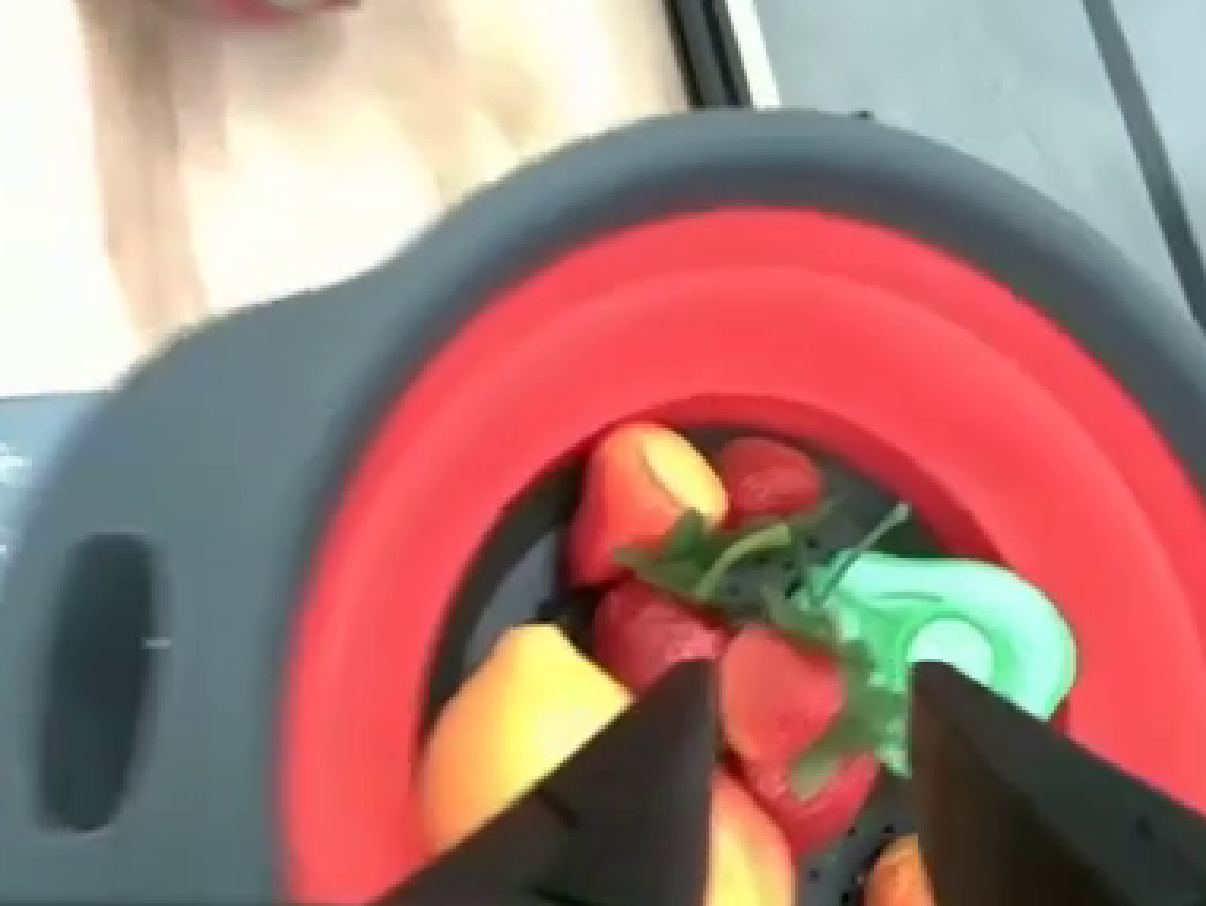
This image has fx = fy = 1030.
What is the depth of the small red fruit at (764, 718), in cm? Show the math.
True size ≈ 2.3 cm
Endpoints: (745, 761), (797, 646)
Size in the image = √((797 − 745)² + (761 − 646)²) = 126 px
Depth = focal length × true size ÷ size in the image = 1030 × 2.3 ÷ 126 = 18.8 cm
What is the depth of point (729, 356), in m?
0.208
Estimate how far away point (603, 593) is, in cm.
21.2
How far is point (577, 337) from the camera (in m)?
0.182
